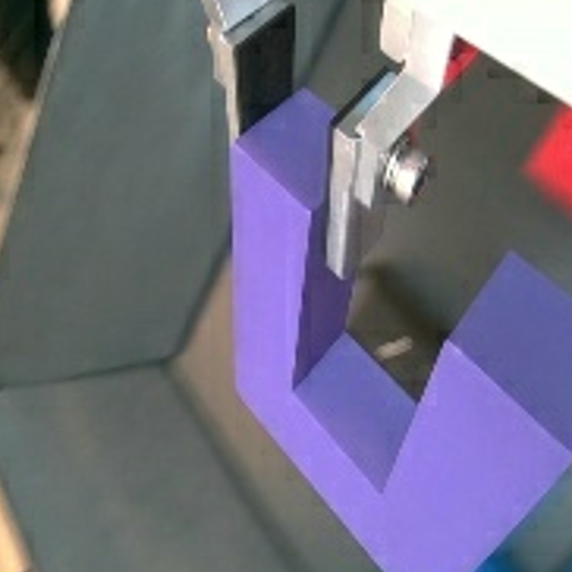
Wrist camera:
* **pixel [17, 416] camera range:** 55 centimeters.
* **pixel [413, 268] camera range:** 43 centimeters.
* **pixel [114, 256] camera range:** 52 centimeters.
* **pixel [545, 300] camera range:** 11 centimeters.
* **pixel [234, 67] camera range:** 13 centimeters.
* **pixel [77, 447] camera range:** 53 centimeters.
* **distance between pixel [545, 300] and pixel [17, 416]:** 58 centimeters.
